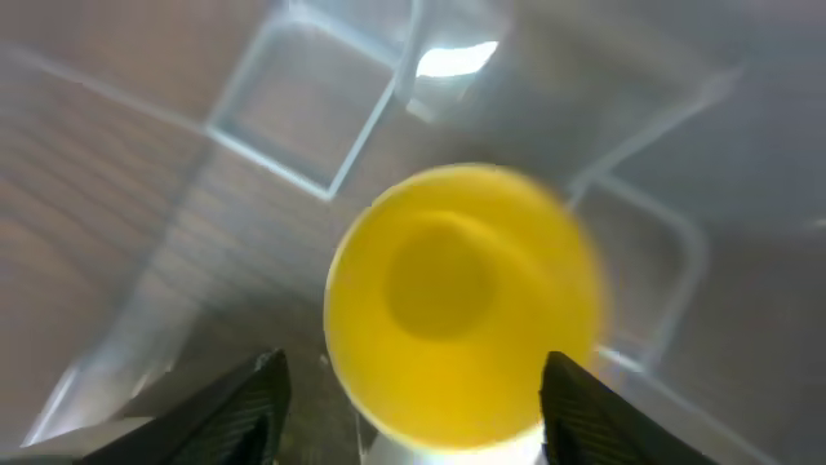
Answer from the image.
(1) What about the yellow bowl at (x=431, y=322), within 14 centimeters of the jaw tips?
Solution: yes
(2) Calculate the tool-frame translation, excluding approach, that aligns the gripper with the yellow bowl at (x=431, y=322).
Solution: right by 1.0 centimeters / down by 4.6 centimeters
